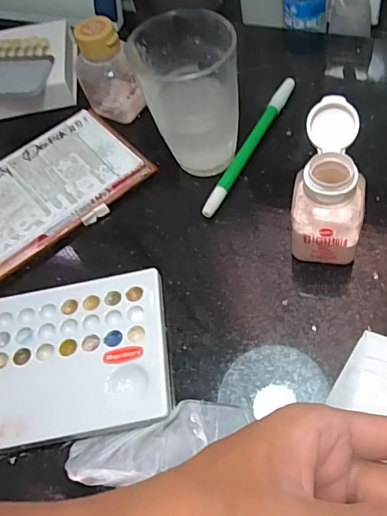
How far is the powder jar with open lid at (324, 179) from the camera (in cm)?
27.4
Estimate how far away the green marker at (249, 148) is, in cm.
34.3
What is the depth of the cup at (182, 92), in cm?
31.1
